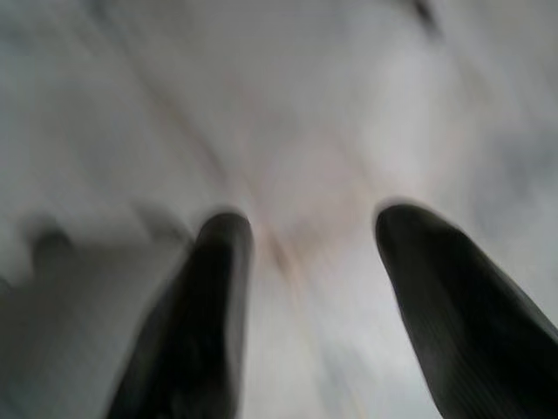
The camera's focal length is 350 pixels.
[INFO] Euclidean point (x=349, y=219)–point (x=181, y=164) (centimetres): 31.8
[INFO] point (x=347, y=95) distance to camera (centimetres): 64.4
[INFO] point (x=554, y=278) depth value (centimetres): 65.3
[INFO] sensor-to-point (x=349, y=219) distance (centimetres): 63.9
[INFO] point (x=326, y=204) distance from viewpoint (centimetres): 63.9
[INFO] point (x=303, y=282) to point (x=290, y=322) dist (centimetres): 7.6
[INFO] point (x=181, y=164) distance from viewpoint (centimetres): 63.2
